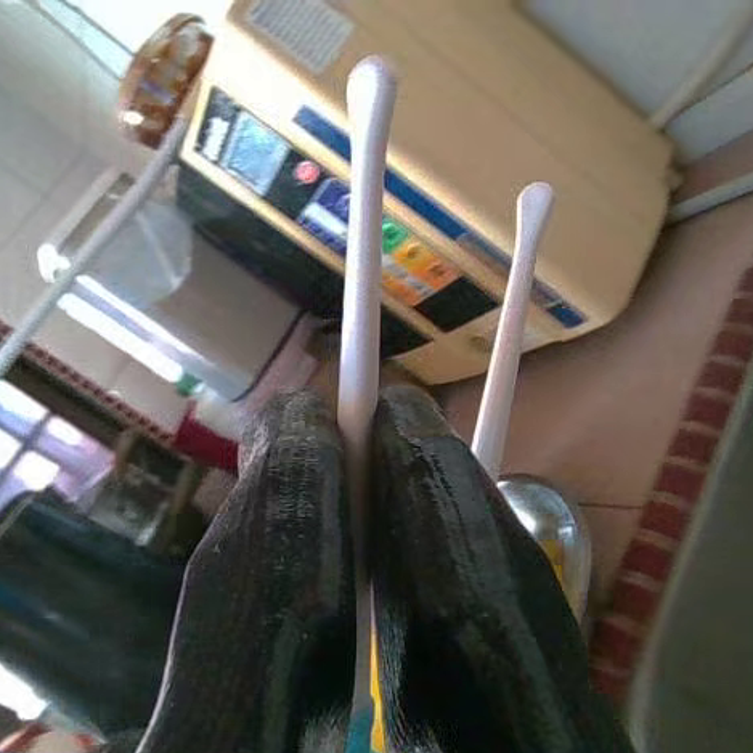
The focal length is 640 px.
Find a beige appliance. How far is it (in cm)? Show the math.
Location: (500, 111)
Opposite edges: (217, 31), (630, 294)
Size in the image = sqrt((630 - 217)^2 + (294 - 31)^2) = 490 px
True size ≈ 26.0 cm
Distance = focal length * true size / size in the image = 640 * 26.0 / 490 = 34.0 cm
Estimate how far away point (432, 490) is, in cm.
6.8
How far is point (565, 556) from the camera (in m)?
0.28
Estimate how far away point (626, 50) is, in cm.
37.9
